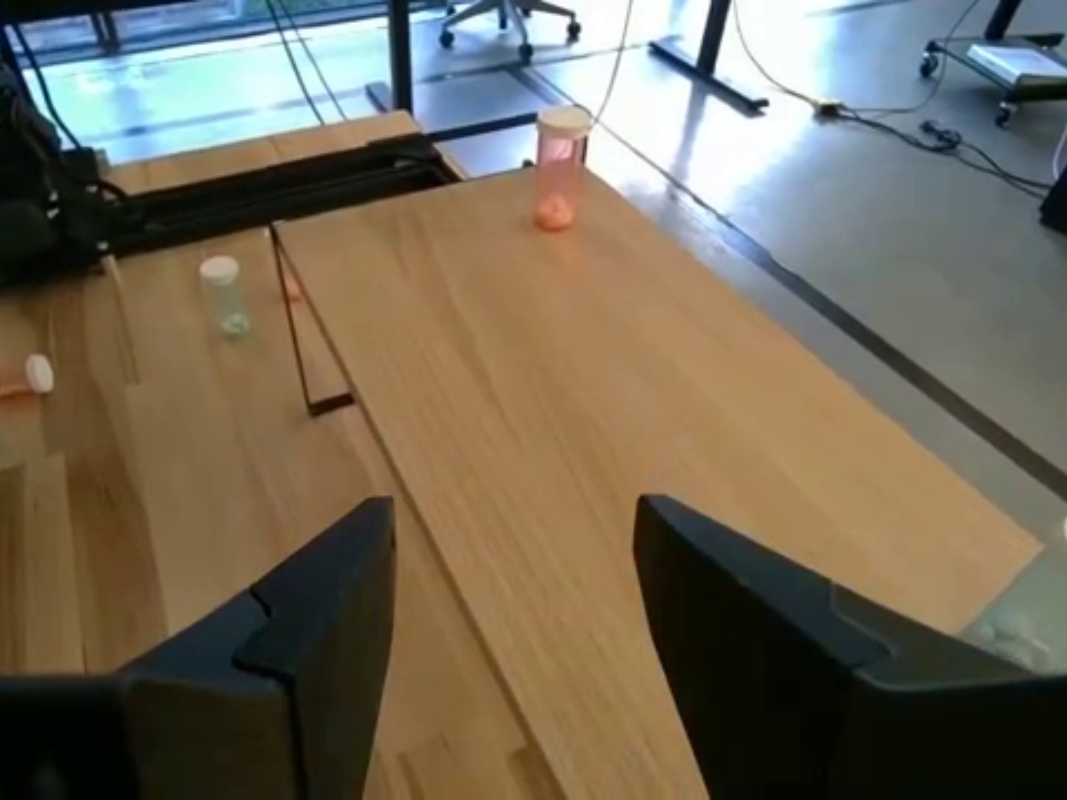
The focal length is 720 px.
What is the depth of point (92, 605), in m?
0.397
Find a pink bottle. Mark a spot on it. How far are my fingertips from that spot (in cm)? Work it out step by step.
Where the fingertips would meet: at (530, 525), depth ≈ 10.9 cm
Pink bottle: at (565, 123), depth ≈ 36.0 cm
Forward = object depth − fingertip depth = 36.0 − 10.9 = 25.1 cm
Right of the fingertips ≈ 4.2 cm
Down from the fingertips ≈ -15.8 cm
Distance = √(forward² + right² + down²) = √(25.1² + 4.2² + (-15.8)²) = 30.0 cm
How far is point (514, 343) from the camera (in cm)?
33.1
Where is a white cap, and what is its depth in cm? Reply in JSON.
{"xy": [218, 270], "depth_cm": 52.4}
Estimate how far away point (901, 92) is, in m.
2.832
